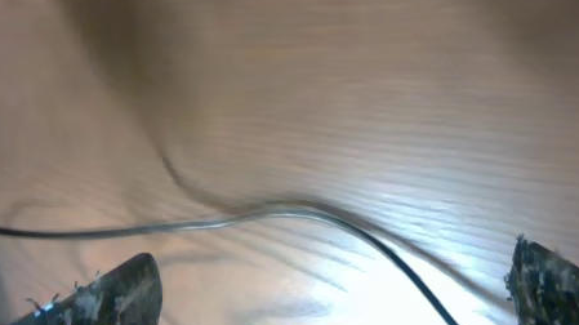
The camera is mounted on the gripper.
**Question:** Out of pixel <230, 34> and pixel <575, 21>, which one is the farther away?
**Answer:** The more distant is pixel <230, 34>.

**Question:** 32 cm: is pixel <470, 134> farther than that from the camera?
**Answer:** Nope

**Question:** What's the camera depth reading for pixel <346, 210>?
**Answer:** Depth: 23.7 cm.

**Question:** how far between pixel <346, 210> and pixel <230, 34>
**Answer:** About 13.4 cm apart.

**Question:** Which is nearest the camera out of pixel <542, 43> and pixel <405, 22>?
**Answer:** Pretty sure it's pixel <542, 43>.

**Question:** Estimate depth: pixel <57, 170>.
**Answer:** It's roughly 39.3 cm from the lens.

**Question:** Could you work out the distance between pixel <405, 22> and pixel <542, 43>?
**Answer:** My estimate is 6.5 cm.

